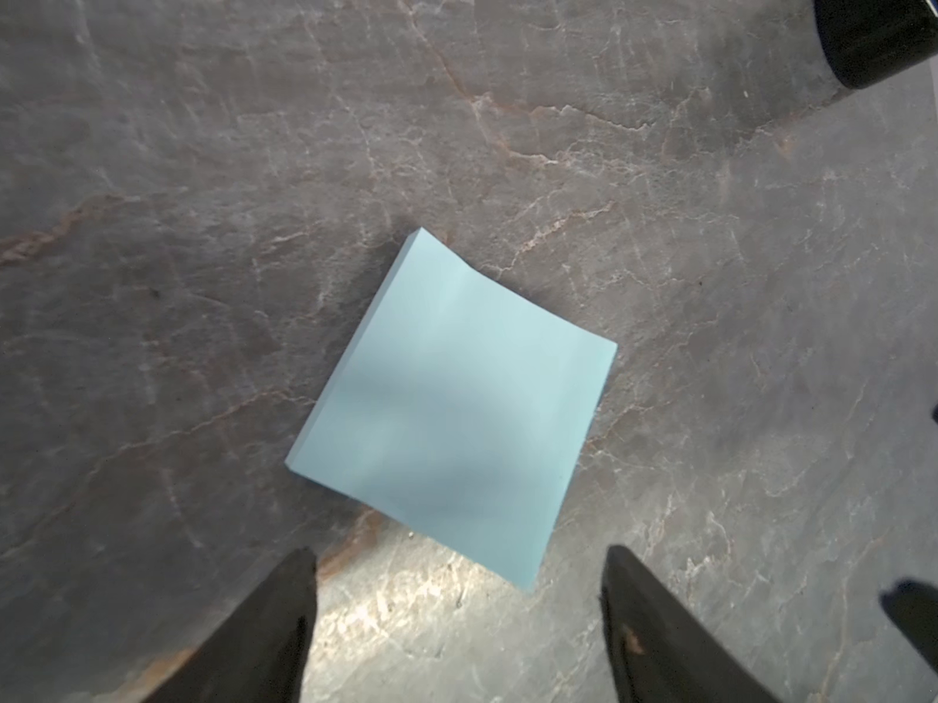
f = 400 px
Prompt: Estimate the sideways and vertical offset of the pale blue page from the gripper's line of sight.
Response: 0.1 cm left, 0.9 cm up.

Prompt: How far in front of the end effector tip, along its axis, is the pale blue page?
Response: 4.1 cm.

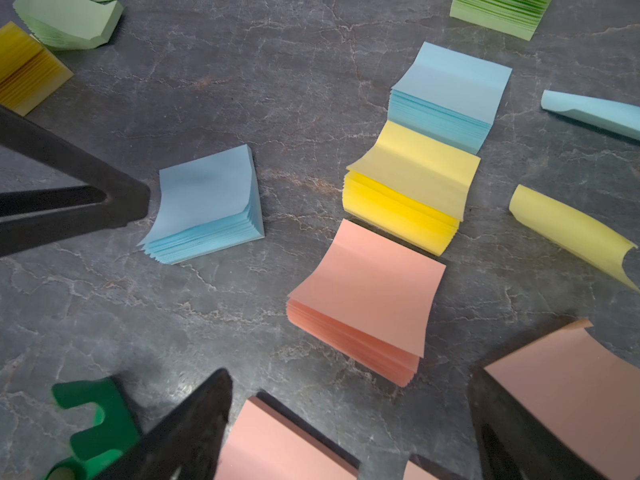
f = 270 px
Prompt: Estimate the sideways and vertical offset of the blue page seen at 455,81 from the gripper's line of sight.
Response: 8.6 cm right, 9.3 cm up.

Prompt: How far in front of the end effector tip, along its axis, is the curled page seen at 623,119?
Response: 15.1 cm.

